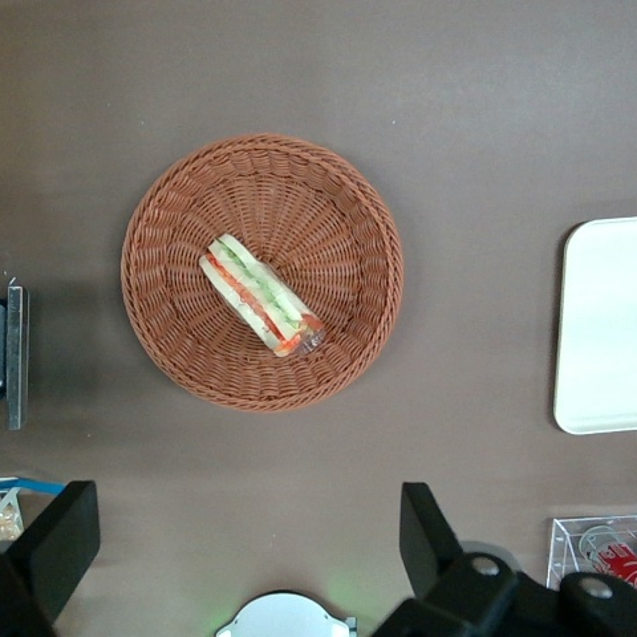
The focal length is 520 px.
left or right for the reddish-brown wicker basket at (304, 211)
Right.
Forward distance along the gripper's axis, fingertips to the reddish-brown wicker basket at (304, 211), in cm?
41.5 cm.
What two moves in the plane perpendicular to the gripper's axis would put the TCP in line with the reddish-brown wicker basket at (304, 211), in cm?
Right: 2.9 cm, up: 10.8 cm.
